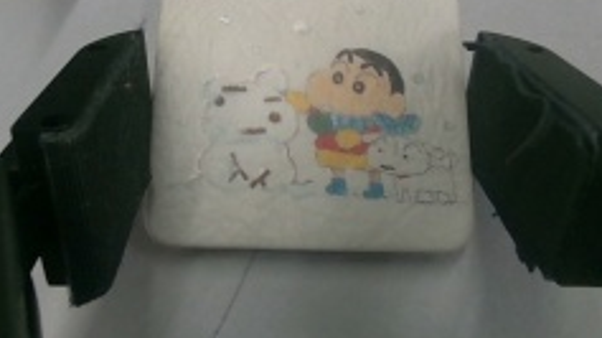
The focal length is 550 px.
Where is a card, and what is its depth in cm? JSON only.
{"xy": [311, 143], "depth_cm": 8.9}
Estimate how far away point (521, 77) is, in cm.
8.0
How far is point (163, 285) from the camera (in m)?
0.10
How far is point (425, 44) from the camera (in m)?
0.09
